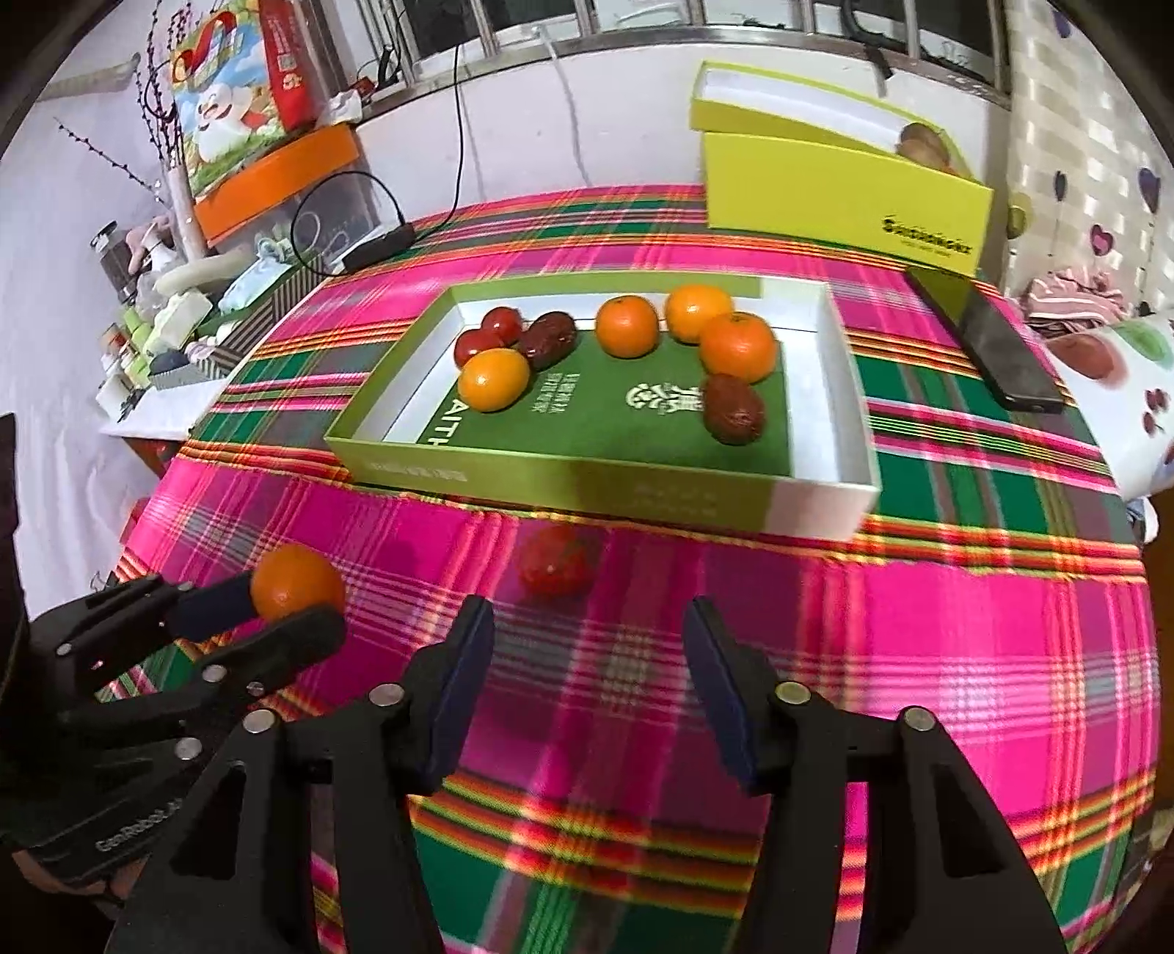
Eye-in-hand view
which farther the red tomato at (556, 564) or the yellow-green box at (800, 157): The yellow-green box
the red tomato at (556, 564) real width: 1.1 in
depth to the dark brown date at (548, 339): 9.4 in
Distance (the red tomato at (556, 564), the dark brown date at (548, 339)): 5.4 in
